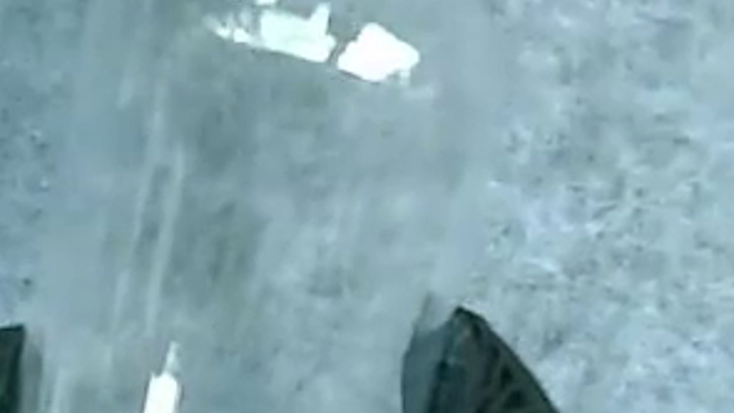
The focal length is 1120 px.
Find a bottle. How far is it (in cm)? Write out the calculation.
Position in the image: (287, 68)
Opposite edges: (55, 211), (426, 282)
Apparent size = sqrt((426 - 55)**2 + (282 - 211)**2) = 378 px
Actual size ~ 4.6 cm
Distance from the camera = focal length * actual size / apparent size = 1120 * 4.6 / 378 = 13.6 cm
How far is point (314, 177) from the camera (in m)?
0.130
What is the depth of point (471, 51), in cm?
13.5
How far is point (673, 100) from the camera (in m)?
0.141
